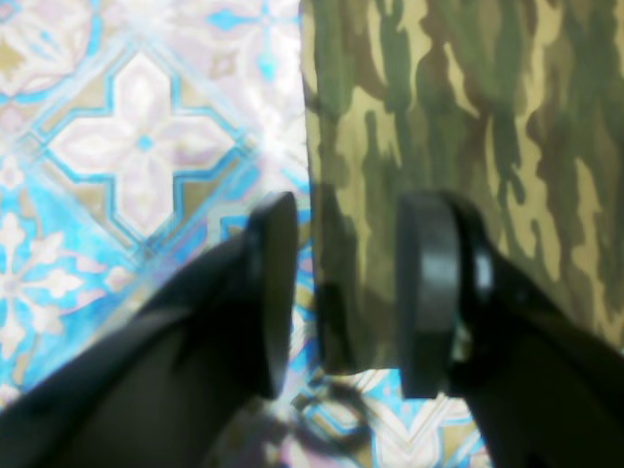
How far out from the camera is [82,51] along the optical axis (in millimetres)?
252

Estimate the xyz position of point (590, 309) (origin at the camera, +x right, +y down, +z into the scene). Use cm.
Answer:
(15.5, 4.2, 25.3)

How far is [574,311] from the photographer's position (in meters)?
0.252

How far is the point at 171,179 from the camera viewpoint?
0.817 ft

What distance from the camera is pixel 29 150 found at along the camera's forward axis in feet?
0.810

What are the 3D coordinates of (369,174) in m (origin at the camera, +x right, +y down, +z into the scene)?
(0.030, -0.031, 0.253)

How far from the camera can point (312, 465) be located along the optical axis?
23.7 cm

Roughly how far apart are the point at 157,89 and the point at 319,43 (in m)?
0.085

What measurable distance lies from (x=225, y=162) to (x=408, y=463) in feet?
0.583

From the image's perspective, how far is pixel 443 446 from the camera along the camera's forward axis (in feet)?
0.783

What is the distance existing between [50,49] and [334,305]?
18.5 cm

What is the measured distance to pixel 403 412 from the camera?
0.240 metres

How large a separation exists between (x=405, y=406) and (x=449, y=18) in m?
0.209

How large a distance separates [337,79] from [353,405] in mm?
167

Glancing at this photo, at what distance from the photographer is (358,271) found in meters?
0.248

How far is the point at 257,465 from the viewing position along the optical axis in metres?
0.237

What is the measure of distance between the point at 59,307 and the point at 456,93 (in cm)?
22.6

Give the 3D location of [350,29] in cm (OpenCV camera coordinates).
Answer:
(2.1, -10.8, 25.9)
